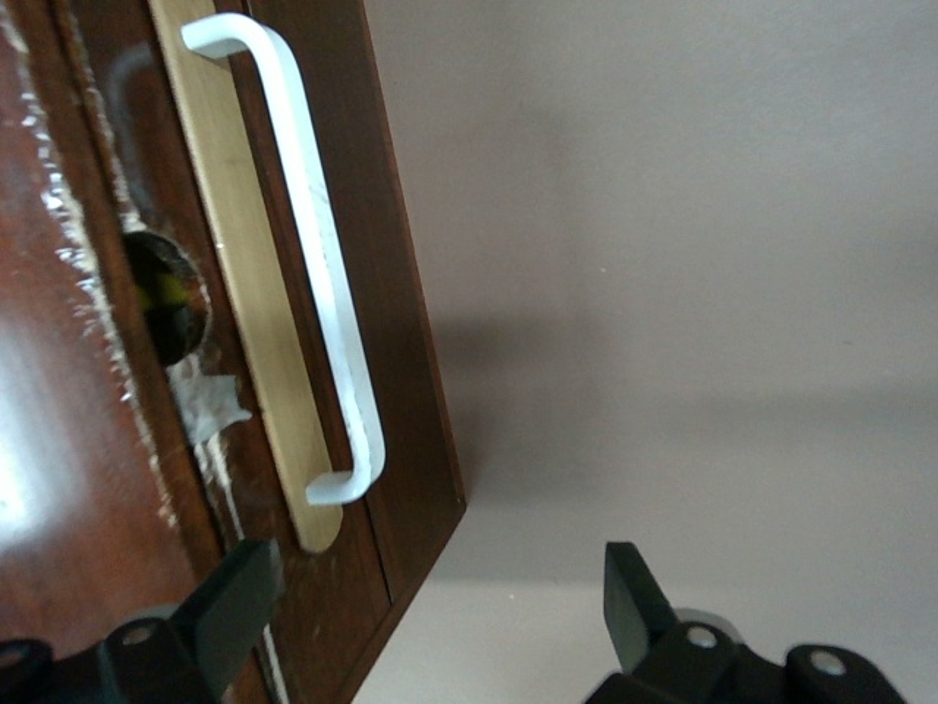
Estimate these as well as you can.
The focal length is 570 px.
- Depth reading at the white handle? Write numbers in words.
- One hundred seventy millimetres
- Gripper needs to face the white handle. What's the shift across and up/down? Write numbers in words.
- Left sixty-four millimetres; up one hundred fifty-nine millimetres
